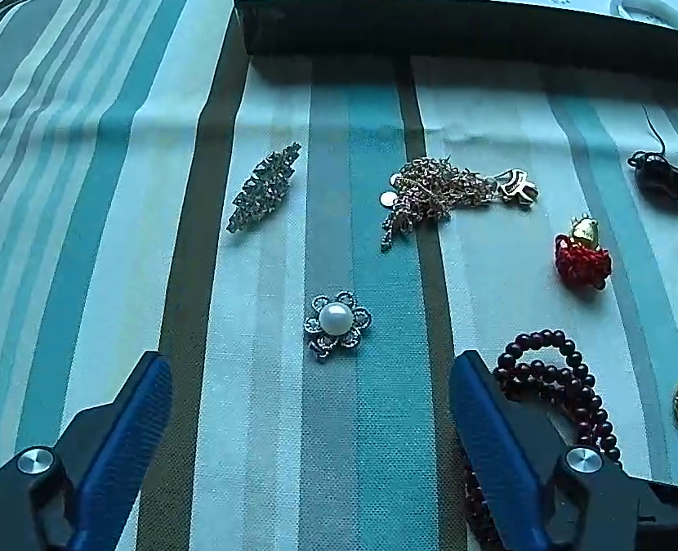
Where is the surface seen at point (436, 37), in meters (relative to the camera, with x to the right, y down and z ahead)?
(0.050, -0.117, 0.226)

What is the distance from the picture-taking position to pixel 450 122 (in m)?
0.211

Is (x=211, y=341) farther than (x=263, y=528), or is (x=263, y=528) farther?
(x=211, y=341)

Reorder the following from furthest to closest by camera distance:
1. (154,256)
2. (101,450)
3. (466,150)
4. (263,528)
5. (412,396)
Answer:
(466,150) → (154,256) → (412,396) → (263,528) → (101,450)

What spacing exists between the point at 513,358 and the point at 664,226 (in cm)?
10.7

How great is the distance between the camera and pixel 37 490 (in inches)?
2.62

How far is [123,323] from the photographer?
0.549 ft

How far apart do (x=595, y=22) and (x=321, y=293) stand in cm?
19.3

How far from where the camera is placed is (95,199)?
195 mm

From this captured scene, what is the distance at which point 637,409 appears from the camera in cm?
14.8

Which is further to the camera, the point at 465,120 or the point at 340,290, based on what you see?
the point at 465,120

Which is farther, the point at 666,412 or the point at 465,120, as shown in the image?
the point at 465,120

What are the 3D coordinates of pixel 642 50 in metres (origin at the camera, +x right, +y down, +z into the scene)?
(0.168, -0.118, 0.218)

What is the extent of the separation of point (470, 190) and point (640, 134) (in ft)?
0.354

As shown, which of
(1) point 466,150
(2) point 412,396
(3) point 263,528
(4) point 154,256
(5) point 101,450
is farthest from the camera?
(1) point 466,150

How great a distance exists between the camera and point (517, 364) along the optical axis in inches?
6.25

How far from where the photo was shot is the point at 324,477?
0.143m

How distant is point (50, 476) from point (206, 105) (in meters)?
0.189

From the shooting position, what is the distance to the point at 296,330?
166 mm

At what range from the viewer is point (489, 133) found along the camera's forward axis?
0.208 m

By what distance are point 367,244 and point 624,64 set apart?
188 millimetres

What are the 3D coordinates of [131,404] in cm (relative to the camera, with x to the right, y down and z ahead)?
(-4.2, 2.7, 9.5)

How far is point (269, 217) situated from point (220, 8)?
166mm
